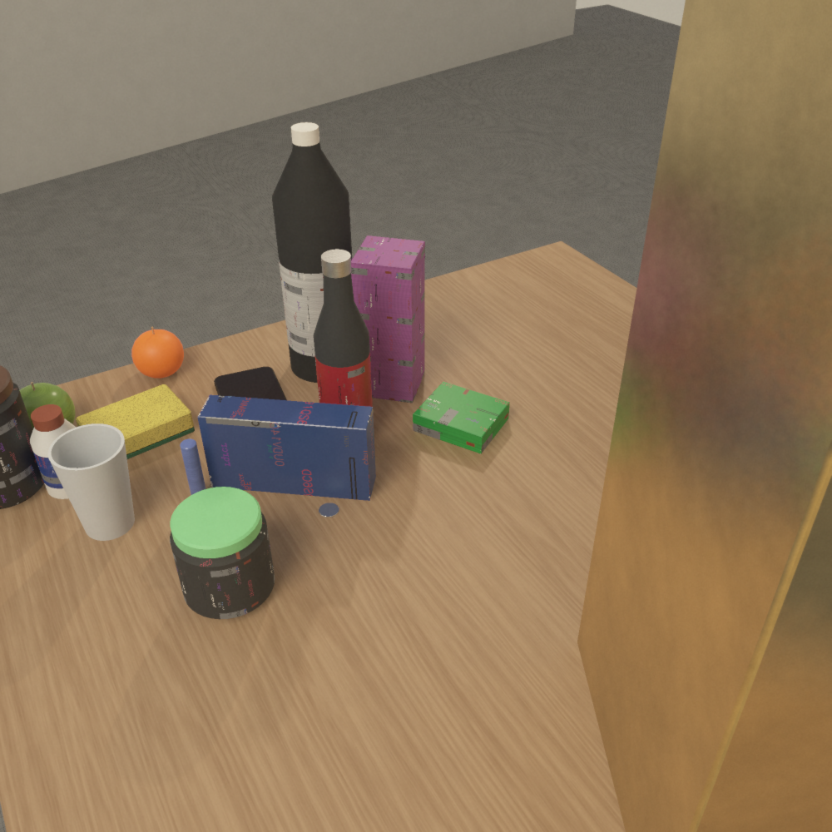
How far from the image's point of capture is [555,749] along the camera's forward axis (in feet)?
2.278

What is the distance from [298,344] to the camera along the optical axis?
1.075m

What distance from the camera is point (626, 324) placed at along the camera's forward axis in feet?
3.970

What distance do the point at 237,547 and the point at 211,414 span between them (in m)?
0.185

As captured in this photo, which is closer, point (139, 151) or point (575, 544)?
point (575, 544)

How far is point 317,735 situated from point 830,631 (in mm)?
442

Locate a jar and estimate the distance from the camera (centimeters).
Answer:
(222, 552), 74.8 centimeters

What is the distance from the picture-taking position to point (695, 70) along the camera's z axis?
17.57 inches

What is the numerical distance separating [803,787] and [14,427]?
2.509ft

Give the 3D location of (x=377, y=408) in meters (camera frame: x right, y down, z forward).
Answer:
(-0.047, -0.010, 1.058)

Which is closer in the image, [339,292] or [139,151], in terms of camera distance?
[339,292]

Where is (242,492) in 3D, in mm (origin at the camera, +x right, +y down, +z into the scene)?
(-160, 70, 797)

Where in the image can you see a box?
[393,313]

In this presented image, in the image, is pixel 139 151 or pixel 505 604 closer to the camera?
pixel 505 604

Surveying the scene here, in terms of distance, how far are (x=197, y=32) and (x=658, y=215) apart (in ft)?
13.170

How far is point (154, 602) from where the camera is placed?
2.680 ft

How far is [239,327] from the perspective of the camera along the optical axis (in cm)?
283.5

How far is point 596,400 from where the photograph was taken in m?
1.068

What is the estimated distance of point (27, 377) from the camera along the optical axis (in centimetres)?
261.4
